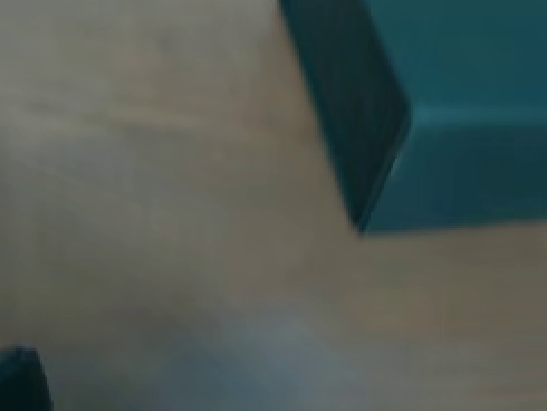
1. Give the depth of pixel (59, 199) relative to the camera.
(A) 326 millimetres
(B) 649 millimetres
A
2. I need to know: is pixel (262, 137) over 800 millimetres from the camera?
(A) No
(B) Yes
A
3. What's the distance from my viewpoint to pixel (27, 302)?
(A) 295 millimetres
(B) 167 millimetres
A
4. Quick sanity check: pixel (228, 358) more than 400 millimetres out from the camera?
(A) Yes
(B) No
B
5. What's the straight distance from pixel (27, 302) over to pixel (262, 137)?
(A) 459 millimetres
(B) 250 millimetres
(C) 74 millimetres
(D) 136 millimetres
D
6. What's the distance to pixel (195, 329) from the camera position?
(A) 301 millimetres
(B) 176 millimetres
A
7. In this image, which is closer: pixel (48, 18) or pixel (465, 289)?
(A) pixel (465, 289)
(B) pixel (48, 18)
A
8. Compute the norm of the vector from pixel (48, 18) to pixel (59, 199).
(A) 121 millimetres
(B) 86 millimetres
A
